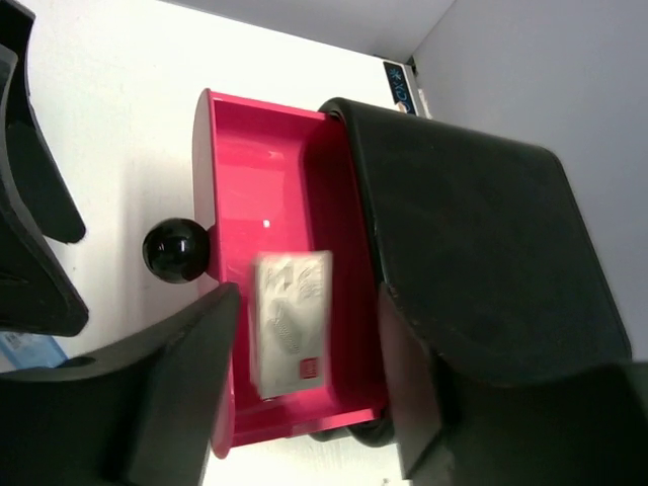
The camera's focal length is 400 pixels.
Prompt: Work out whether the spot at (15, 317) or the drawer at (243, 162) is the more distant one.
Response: The drawer at (243, 162)

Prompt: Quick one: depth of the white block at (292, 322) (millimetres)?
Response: 165 mm

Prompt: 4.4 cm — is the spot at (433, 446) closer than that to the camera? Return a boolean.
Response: False

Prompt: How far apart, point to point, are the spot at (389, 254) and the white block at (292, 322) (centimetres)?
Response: 6.0 cm

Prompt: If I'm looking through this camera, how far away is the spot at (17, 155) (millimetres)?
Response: 199 mm

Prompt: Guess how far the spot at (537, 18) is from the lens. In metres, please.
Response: 0.424 m

